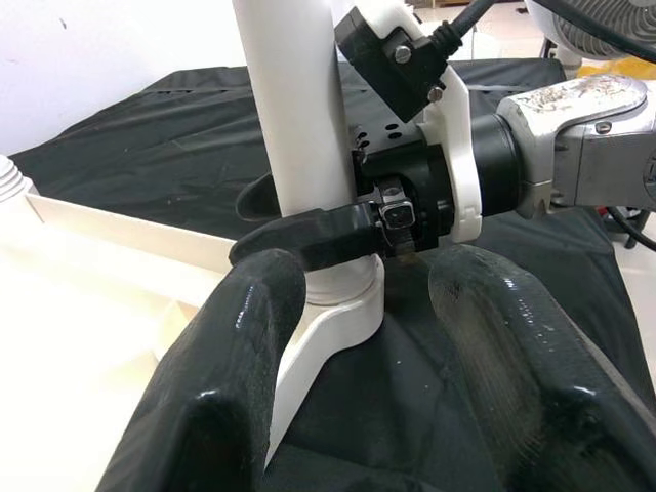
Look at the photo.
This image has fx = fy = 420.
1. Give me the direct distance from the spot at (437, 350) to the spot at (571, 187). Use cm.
11.4 centimetres or so.
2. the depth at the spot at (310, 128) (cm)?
The spot at (310, 128) sits about 17.1 centimetres away.
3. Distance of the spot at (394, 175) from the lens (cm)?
Close to 17.9 centimetres.
